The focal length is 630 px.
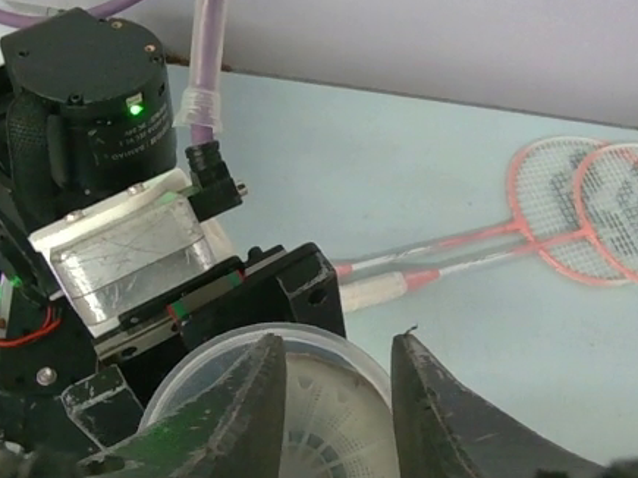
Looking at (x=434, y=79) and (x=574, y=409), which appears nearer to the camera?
(x=574, y=409)

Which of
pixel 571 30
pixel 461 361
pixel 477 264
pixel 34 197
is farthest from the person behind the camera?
pixel 571 30

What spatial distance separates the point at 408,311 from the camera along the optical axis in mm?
624

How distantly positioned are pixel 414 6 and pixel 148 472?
0.704m

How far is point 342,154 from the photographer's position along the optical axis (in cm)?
69.7

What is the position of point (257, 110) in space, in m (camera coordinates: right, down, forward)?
(-0.066, -0.139, 0.697)

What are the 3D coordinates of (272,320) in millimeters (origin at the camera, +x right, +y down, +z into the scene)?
(-18, 31, 243)

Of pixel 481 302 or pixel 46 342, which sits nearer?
pixel 46 342

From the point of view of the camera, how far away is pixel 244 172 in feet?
2.143

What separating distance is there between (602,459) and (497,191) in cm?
31.0

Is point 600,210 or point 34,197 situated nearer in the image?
point 34,197

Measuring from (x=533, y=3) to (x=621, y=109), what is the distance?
10.22 inches

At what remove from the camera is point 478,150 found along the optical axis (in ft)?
2.475

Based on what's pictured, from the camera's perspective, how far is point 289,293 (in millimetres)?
235

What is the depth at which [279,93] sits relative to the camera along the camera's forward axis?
71.5 cm

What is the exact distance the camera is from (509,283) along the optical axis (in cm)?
67.3

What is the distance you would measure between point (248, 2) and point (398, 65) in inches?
7.81

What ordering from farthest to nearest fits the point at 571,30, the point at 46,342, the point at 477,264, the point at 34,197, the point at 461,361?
the point at 571,30 > the point at 477,264 > the point at 461,361 > the point at 46,342 > the point at 34,197

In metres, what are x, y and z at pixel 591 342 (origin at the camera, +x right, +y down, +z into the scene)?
(0.295, 0.112, 0.666)

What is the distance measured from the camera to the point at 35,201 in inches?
11.46

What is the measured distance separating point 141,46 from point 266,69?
1.759 feet

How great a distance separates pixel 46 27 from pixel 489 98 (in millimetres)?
681

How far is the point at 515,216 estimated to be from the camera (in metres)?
0.713
